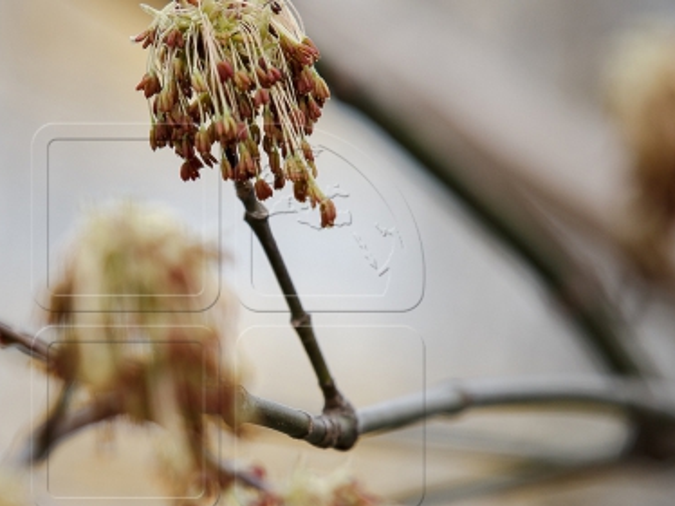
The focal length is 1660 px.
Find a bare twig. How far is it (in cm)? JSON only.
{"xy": [302, 326], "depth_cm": 17.6}
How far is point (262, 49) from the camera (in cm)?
16.9
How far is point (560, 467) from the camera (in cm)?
28.6
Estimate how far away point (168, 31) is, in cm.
16.7
